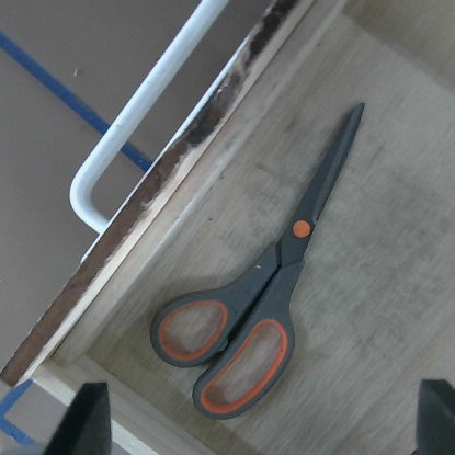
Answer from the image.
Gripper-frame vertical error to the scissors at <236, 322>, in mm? 23 millimetres down
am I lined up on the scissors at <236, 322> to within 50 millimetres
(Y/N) Y
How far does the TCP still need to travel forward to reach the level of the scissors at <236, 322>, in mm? 128 millimetres
